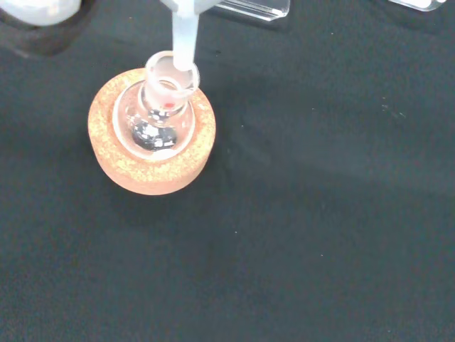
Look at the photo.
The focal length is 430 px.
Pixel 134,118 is 45 millimeters above the table.
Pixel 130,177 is 27 millimeters above the table.
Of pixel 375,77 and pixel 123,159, pixel 123,159 is higher.
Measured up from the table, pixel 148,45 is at 0 millimeters.
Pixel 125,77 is 29 millimeters above the table.
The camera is 281 millimeters above the table.
